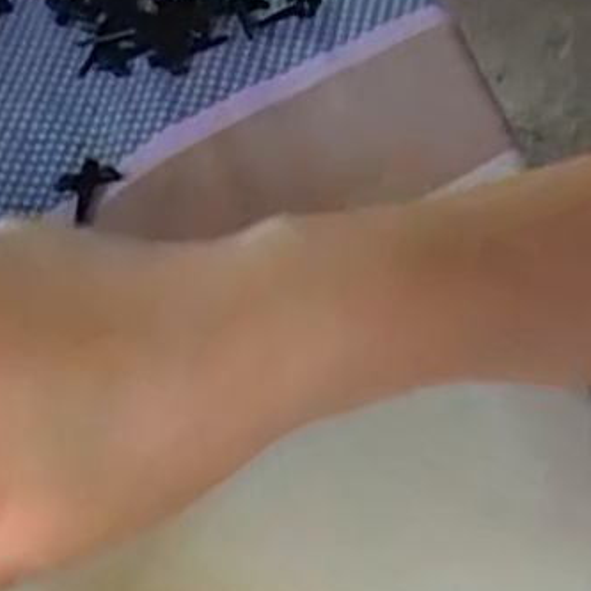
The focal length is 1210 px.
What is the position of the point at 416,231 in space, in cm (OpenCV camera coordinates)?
(2.8, -1.5, 28.0)

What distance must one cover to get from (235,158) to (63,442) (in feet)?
0.593

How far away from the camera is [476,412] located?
1.065ft

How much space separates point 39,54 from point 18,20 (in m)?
0.026

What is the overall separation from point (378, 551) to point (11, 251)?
0.393ft

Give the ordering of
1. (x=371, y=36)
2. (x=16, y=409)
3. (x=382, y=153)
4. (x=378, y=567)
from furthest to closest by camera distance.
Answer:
(x=371, y=36) > (x=382, y=153) > (x=378, y=567) > (x=16, y=409)

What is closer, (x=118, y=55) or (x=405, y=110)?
(x=405, y=110)

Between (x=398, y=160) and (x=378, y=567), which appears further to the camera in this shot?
(x=398, y=160)

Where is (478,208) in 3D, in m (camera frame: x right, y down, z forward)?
(0.045, -0.021, 0.297)

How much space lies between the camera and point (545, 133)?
167.4 centimetres

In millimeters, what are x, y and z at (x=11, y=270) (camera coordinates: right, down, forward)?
(-60, -5, 259)

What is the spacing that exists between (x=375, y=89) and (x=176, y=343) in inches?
7.90

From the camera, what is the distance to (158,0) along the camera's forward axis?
48.1cm

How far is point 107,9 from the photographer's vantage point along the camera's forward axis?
48.1 centimetres

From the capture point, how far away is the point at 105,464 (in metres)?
0.247

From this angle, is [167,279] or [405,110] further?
[405,110]

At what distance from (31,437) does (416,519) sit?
114 millimetres

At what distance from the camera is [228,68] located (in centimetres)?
44.7

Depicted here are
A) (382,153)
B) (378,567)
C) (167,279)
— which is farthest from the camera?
(382,153)

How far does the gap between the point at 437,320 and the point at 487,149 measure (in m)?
0.148

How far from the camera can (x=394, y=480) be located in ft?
1.053

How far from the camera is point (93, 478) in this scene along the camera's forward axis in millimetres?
247

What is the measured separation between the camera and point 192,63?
1.480 feet
